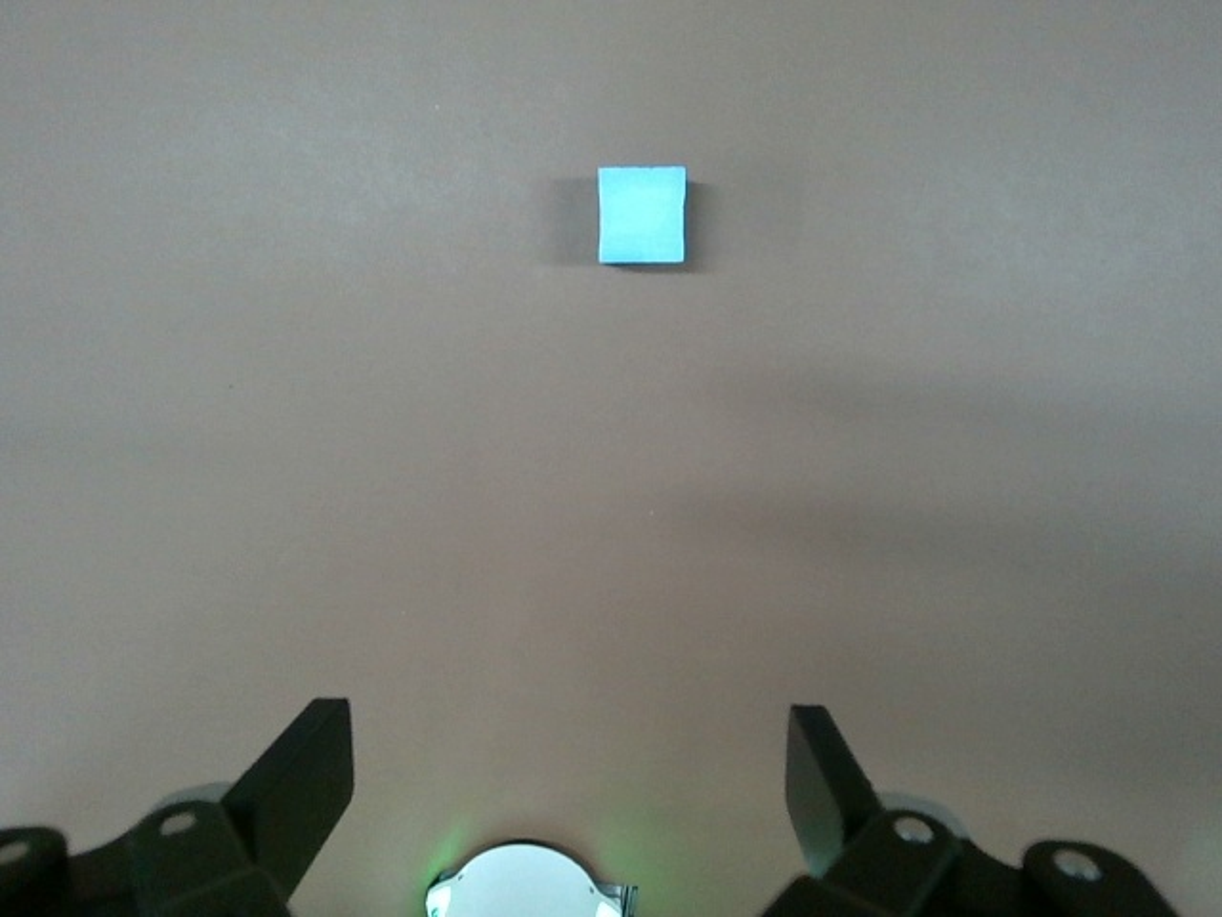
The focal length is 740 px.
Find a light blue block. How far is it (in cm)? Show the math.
Position in the image: (642, 199)
Endpoints: (642, 167), (642, 262)
Size in pixels = 262 - 167 = 95 px
Physical size ~ 6.1 cm
Depth = focal length * physical size / size in pixels = 740 * 6.1 / 95 = 47.5 cm
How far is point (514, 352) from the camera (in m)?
0.576
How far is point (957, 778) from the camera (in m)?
0.667
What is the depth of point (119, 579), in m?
0.630
